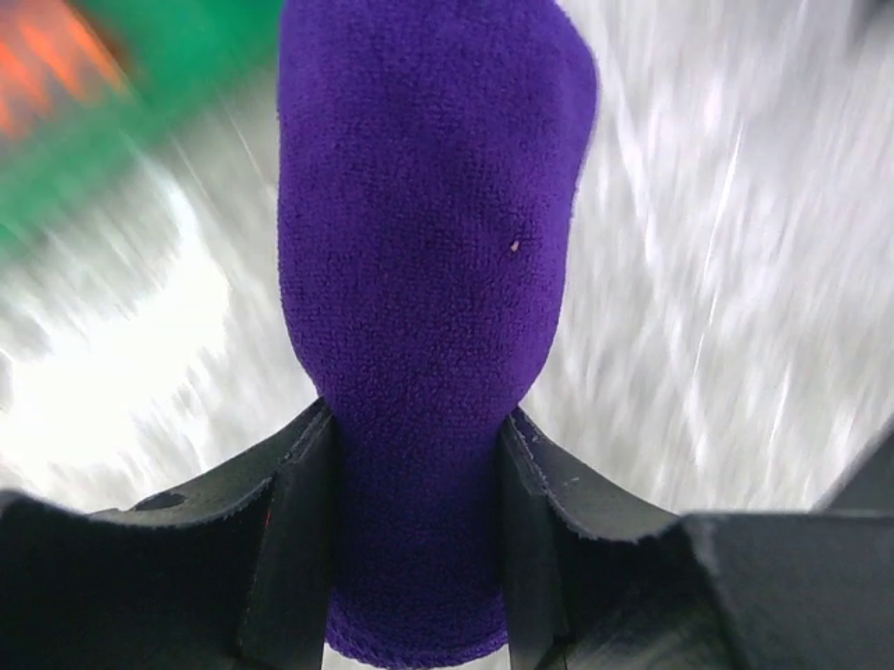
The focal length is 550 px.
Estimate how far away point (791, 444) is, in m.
0.393
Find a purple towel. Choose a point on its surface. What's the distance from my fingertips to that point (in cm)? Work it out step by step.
Where the fingertips would meet: pixel (423, 403), depth ≈ 14.9 cm
Purple towel: pixel (436, 117), depth ≈ 10.4 cm
Ahead = object depth - fingertip depth = 10.4 - 14.9 = -4.5 cm
Right of the fingertips ≈ 0.4 cm
Down from the fingertips ≈ -6.0 cm
Distance = √(ahead² + right² + down²) = √((-4.5)² + 0.4² + (-6.0)²) = 7.5 cm
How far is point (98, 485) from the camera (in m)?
0.263
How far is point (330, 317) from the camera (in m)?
0.113
